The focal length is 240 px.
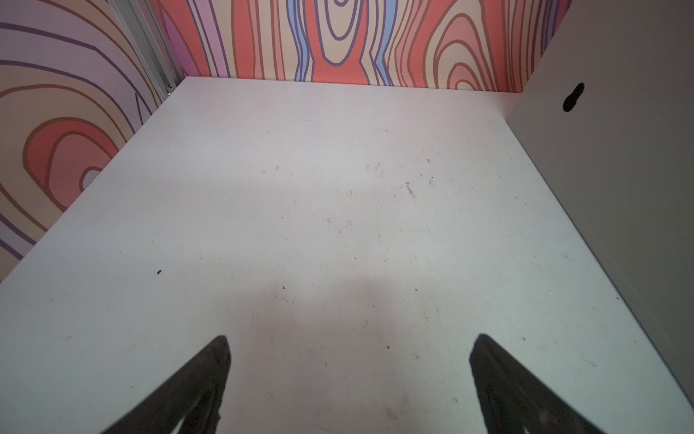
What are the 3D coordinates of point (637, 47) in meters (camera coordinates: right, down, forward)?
(0.215, -0.116, 0.182)

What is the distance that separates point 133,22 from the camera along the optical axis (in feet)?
1.08

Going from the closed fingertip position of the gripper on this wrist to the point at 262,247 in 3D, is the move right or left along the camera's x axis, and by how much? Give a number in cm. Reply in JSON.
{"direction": "left", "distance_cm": 7.0}

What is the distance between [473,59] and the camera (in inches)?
15.11

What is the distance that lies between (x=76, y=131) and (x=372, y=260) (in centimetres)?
35.8

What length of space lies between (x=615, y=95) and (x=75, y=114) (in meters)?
0.53

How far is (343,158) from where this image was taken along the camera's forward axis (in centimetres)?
26.9

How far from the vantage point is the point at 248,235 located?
0.20m

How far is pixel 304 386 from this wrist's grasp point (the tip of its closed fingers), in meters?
0.07

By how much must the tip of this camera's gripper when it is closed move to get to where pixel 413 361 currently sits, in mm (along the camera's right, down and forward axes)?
(41, 36, 58)

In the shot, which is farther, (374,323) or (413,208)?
(413,208)

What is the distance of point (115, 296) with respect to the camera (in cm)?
17.0

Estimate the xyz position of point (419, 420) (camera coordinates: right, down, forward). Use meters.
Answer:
(0.039, 0.108, 0.135)

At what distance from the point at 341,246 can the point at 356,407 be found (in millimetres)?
100

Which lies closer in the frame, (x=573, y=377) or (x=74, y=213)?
(x=573, y=377)

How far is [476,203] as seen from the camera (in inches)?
9.26

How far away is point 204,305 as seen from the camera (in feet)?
0.55

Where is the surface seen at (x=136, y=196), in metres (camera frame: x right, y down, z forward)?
(-0.197, -0.014, 0.225)

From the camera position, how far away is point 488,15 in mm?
345

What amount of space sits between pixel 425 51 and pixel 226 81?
30.7 cm

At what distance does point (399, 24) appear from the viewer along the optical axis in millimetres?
353

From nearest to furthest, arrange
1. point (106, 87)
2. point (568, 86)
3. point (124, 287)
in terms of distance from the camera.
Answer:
point (124, 287), point (568, 86), point (106, 87)

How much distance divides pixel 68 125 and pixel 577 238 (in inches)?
20.61

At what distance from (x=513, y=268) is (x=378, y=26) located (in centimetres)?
34.9

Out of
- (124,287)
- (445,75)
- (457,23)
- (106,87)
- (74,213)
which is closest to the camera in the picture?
(124,287)

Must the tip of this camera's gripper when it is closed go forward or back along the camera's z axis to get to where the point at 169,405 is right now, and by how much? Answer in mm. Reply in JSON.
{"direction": "back", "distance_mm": 29}

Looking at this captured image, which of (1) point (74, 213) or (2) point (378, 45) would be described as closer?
(1) point (74, 213)
